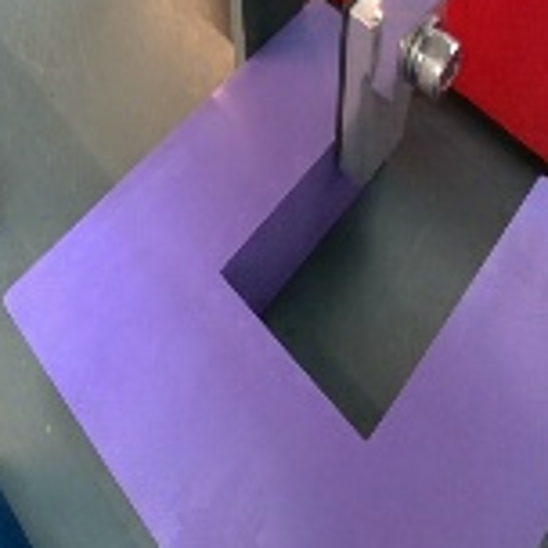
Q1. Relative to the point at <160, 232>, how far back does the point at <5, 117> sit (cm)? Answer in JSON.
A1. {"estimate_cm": 4.8}

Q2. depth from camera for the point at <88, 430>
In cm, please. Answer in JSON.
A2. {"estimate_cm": 11.3}

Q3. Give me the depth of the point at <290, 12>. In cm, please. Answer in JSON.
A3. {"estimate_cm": 15.6}

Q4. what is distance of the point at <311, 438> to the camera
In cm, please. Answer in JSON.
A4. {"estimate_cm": 11.2}

